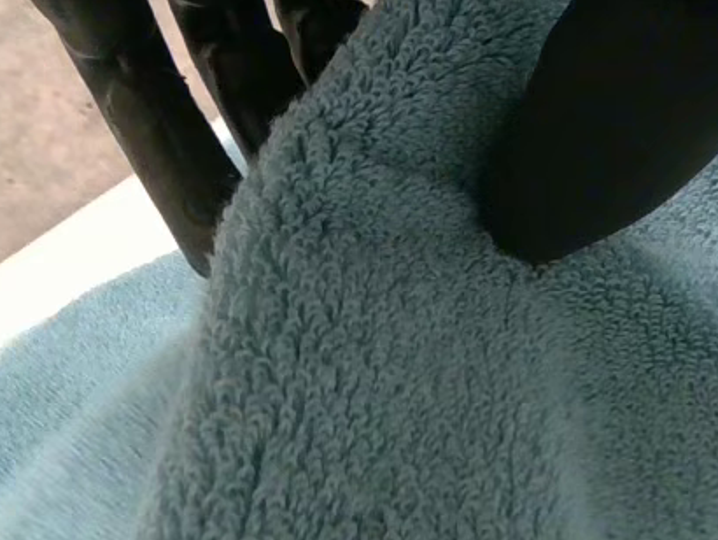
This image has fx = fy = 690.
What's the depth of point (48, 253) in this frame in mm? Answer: roughly 615 mm
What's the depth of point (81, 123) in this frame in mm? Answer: roughly 684 mm
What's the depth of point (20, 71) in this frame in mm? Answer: roughly 648 mm
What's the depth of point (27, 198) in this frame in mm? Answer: roughly 656 mm
